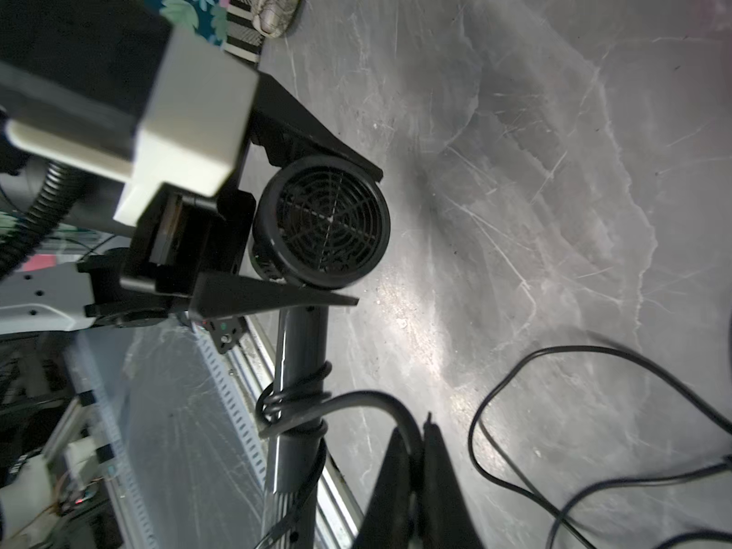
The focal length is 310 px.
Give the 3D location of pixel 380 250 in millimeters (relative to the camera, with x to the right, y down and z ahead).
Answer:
(10, -14, 184)

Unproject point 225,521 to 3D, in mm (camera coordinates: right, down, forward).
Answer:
(-214, 361, 525)

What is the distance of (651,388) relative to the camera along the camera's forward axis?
0.221 meters

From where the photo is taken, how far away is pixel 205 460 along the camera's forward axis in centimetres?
54.8

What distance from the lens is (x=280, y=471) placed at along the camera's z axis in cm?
20.9

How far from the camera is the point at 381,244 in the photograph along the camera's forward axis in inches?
7.21

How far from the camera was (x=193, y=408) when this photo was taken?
1.837 ft

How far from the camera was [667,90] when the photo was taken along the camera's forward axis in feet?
0.679

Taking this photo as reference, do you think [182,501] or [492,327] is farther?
[182,501]

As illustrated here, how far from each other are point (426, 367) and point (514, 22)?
1.073 feet

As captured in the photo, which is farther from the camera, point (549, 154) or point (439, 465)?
point (549, 154)

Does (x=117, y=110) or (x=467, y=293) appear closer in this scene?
(x=117, y=110)

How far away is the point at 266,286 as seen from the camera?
16.0 centimetres

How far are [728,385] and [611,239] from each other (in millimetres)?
128

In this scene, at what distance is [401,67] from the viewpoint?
33.2 centimetres

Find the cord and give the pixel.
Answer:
(367, 396)

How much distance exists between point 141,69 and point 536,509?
38.3cm

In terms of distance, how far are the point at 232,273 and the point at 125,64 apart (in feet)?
0.323
